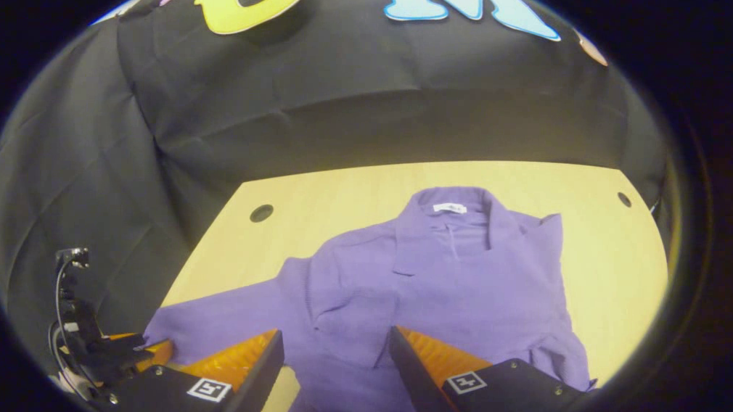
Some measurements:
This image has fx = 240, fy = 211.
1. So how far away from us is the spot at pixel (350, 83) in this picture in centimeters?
The camera is 38.4 cm from the spot at pixel (350, 83).
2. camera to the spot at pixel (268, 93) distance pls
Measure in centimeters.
I'd estimate 40.3 cm.
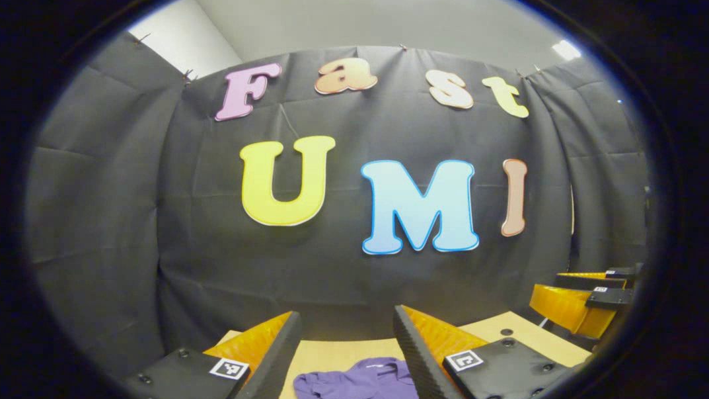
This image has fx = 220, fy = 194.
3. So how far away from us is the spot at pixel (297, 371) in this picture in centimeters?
The camera is 40.1 cm from the spot at pixel (297, 371).
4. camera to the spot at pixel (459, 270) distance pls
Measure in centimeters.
I'd estimate 66.2 cm.
